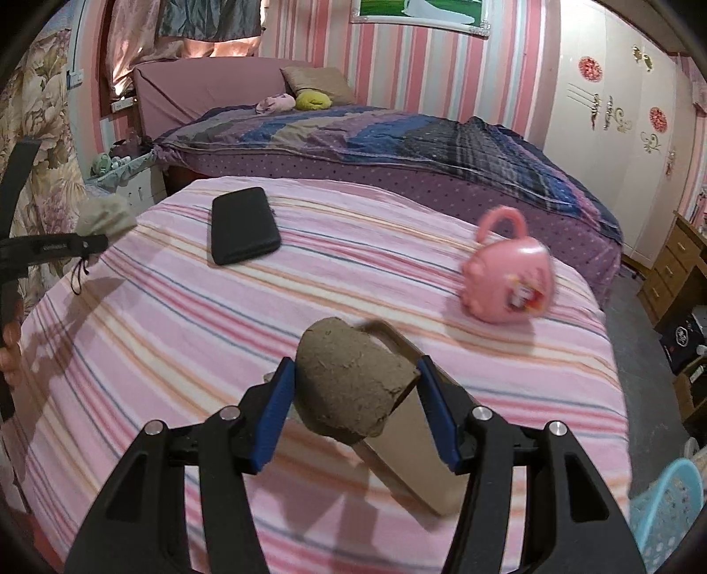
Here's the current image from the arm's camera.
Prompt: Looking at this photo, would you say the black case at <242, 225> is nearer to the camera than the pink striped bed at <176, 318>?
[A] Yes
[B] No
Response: [B] No

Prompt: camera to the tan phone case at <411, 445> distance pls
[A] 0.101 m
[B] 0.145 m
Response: [B] 0.145 m

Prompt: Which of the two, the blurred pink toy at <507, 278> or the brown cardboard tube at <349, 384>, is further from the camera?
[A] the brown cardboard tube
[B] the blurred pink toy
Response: [B] the blurred pink toy

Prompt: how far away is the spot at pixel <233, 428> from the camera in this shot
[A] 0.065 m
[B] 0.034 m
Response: [A] 0.065 m

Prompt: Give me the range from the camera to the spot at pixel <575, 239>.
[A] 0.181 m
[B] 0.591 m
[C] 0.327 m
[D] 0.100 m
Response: [B] 0.591 m

